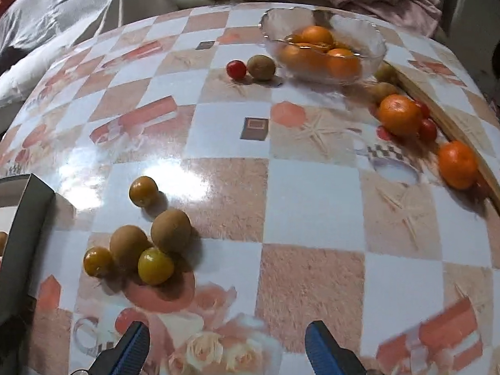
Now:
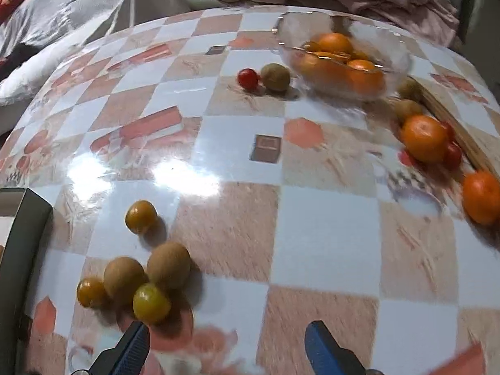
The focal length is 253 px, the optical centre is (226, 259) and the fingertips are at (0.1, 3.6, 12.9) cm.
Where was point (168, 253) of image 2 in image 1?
[170, 217]
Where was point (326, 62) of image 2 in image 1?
[307, 51]
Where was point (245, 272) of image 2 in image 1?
[240, 233]
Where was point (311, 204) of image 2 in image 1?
[297, 174]
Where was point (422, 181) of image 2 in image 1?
[400, 152]
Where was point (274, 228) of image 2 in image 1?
[265, 195]
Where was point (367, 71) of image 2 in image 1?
[343, 57]
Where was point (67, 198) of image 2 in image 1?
[69, 183]
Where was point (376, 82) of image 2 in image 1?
[354, 67]
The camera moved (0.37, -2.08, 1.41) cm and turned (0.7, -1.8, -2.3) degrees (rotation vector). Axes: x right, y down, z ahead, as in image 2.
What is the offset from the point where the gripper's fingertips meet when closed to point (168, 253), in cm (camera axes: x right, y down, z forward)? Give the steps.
Match in image 1: (170, 217)
Lens distortion: small
With the camera's turn undone = (170, 217) rotated by (-0.7, 1.8, 2.3) degrees = (180, 218)
Shift in y = 218 - 253 = -35 px
Pixels from centre = 218 - 259 = -41 px
Depth = (focal length * move down - pixels from centre * move ahead) / shift = (253 * (-2.08) - (-41) * 1.41) / (-35) = (-526.24 - (-57.81)) / (-35) = -468.43 / (-35) = 13.4 cm
Right of the camera = (x - centre x) * depth / focal length = (168 - 226) * 13.4 / 253 = -3.1 cm
Down from the camera = (y - centre y) * depth / focal length = (253 - 259) * 13.4 / 253 = -0.3 cm
Offset = (right, down, depth) - fingertips = (-3.1, -0.3, 13.4) - (0.1, 3.6, 12.9) = (-3.2, -3.9, 0.5) cm
Would closing now pinch that exact spot? no
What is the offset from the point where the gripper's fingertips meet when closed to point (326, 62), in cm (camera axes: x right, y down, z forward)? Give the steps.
Match in image 1: (307, 51)
Lens distortion: too large to triangulate
Depth by eye ~ 12.5 cm
Right of the camera ~ 7.0 cm
Down from the camera ~ -13.8 cm
Offset = (right, down, depth) - fingertips = (7.0, -13.8, 12.5) - (0.1, 3.6, 12.9) = (6.9, -17.4, -0.4) cm
Would closing now pinch that exact spot? no
